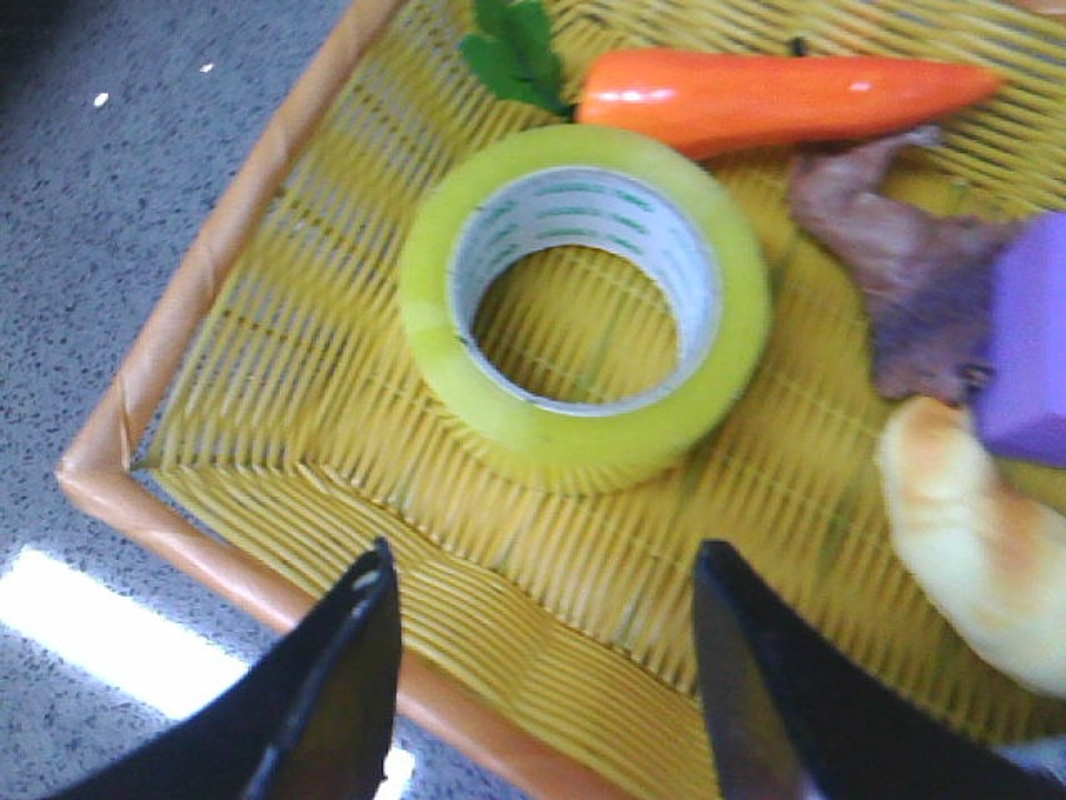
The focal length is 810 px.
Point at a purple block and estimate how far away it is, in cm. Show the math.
Position in the image: (1020, 409)
Edges: (1020, 235), (1020, 457)
Apparent size = 457 - 235 = 222 px
Physical size: about 6.8 cm
Distance from the camera = focal length * physical size / apparent size = 810 * 6.8 / 222 = 24.8 cm
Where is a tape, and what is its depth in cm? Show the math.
Position in the image: (612, 190)
Edges: (488, 148), (682, 452)
Apparent size = sqrt((682 - 488)^2 + (452 - 148)^2) = 361 px
Physical size: about 11.3 cm
Distance from the camera = focal length * physical size / apparent size = 810 * 11.3 / 361 = 25.4 cm
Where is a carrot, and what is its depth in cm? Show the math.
Position in the image: (708, 104)
Edges: (582, 99), (947, 113)
Apparent size = sqrt((947 - 582)^2 + (113 - 99)^2) = 365 px
Physical size: about 12.3 cm
Distance from the camera = focal length * physical size / apparent size = 810 * 12.3 / 365 = 27.3 cm
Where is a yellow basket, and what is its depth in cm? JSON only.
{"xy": [305, 442], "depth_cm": 26.7}
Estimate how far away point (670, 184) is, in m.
0.258
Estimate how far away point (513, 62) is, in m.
0.288
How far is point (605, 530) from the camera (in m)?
0.270
